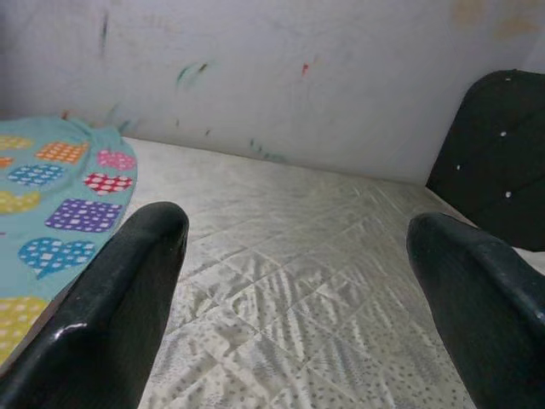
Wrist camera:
true distance point (298,394) to point (161,180) ... 29.4 in
point (57,238) depth value ... 27.5 in
point (334,314) vs point (298,394) depth delta ... 6.9 in
nearest to cam (point (250,252)|point (161,180)) ... Point (250,252)
camera range to point (370,185) ... 56.8 in
